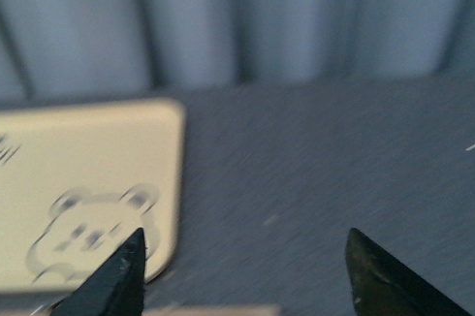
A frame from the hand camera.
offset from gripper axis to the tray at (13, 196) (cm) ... 20 left, 15 down
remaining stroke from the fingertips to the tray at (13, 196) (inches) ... 9
